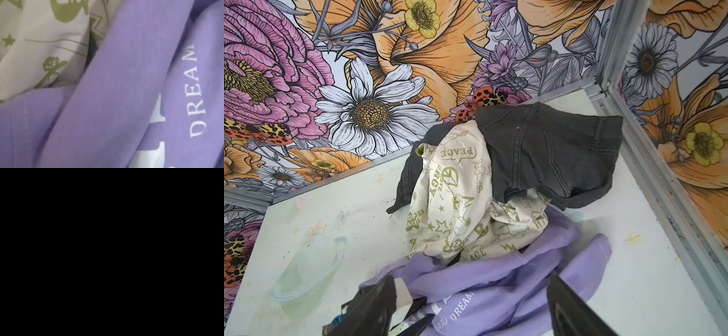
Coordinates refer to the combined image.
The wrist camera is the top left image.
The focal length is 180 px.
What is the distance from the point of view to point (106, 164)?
76 mm

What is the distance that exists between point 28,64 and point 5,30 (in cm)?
2.0

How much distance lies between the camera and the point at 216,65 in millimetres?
93

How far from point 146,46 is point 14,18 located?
0.064m

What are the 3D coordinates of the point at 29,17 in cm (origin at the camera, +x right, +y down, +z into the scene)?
(-3.5, -2.6, 8.0)

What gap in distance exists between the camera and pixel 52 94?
0.273 feet

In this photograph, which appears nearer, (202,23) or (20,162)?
(20,162)

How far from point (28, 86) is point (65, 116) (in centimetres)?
2.8

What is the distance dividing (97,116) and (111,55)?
0.95 inches

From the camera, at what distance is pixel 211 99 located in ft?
0.284

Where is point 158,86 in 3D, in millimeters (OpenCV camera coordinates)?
(20, 1, 78)

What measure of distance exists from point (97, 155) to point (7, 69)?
2.16 inches

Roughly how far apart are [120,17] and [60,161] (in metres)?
0.061

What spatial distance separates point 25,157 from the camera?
7.8 cm

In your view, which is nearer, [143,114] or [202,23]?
[143,114]

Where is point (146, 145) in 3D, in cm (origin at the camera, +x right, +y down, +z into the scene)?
(1.6, 2.6, 7.9)

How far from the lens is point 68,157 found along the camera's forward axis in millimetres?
73

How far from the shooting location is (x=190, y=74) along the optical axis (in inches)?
3.44

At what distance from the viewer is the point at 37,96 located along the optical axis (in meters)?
0.082

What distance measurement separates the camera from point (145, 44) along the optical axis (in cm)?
7.7
